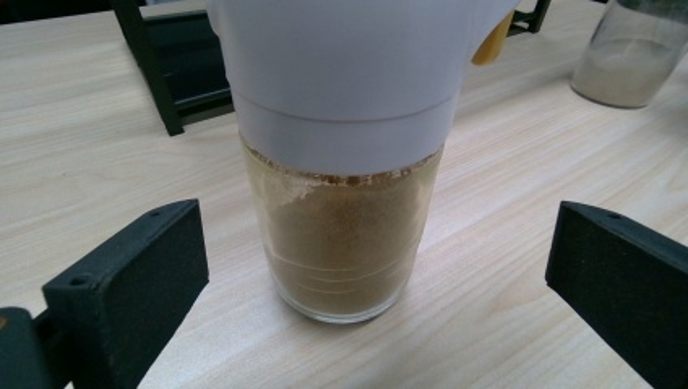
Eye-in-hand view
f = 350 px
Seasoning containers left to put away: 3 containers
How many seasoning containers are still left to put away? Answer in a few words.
3 containers
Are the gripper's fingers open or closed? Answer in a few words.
Open, fingers wide apart
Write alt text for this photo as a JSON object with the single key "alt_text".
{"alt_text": "A clear container of brown powder with a white top stands on a light wood-grain table between two black gripper fingers."}
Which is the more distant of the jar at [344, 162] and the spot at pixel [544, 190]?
The spot at pixel [544, 190]
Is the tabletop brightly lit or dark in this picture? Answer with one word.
Bright
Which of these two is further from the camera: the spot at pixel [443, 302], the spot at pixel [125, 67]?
The spot at pixel [125, 67]
